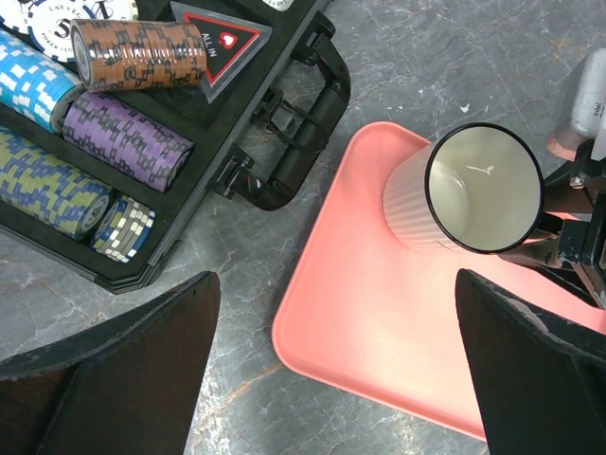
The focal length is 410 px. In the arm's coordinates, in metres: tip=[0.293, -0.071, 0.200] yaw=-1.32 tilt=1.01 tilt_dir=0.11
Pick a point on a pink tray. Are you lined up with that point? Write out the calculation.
Pink tray: at (365, 331)
Going straight down, the gripper lands at: (289, 277)
Offset right in the picture ~ 0.065 m
Offset up in the picture ~ -0.045 m
Picture right, in the arm's axes = (cos(yaw), sin(yaw)) = (cos(-1.32), sin(-1.32)) = (0.248, -0.969)
Picture up, in the arm's axes = (-sin(yaw), cos(yaw)) = (0.969, 0.248)
Move = offset right * picture right + offset up * picture up = 0.065 * (0.248, -0.969) + (-0.045) * (0.969, 0.248) = (-0.027, -0.074) m
Target = tip + move = (0.293, -0.071) + (-0.027, -0.074) = (0.266, -0.145) m
Distance to move = sqrt((-0.027)**2 + (-0.074)**2) = 0.079 m
Lined up (within 0.02 m)? 0.079 >= 0.02, so no
